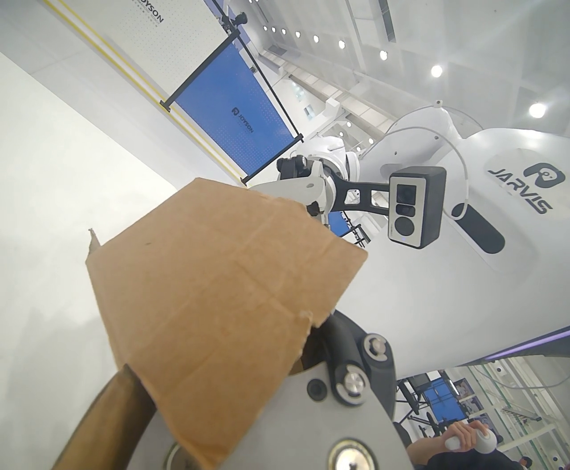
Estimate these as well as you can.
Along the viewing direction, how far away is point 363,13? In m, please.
3.83 meters
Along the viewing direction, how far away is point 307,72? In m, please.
5.67 meters
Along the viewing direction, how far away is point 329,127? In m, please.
5.56 meters
